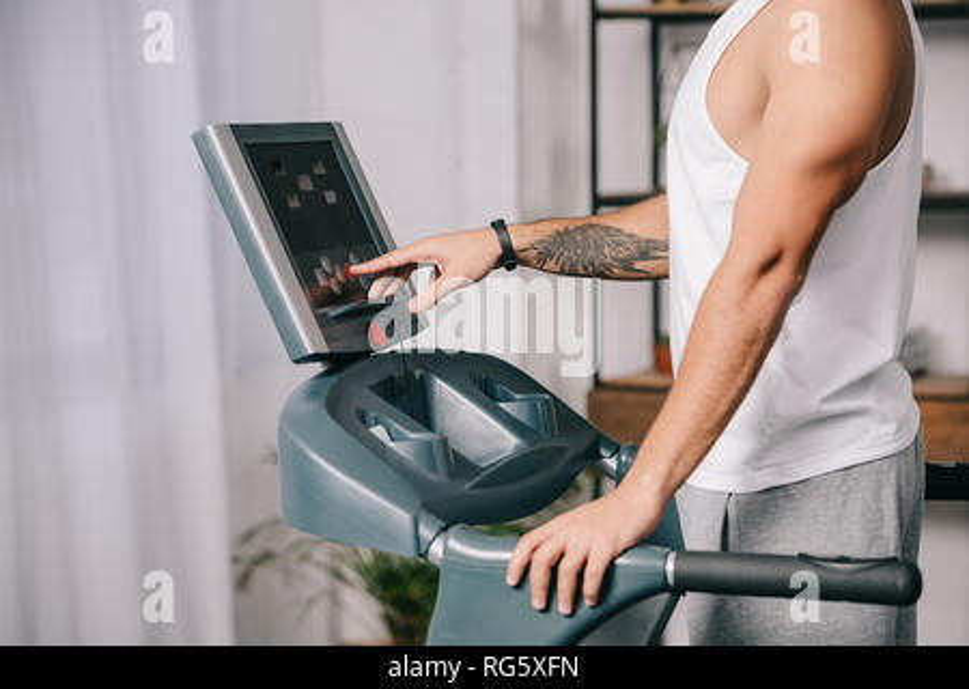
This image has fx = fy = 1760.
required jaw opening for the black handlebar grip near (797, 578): 0.03 m
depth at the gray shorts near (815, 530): 1.81 m
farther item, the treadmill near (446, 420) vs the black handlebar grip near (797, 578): The treadmill
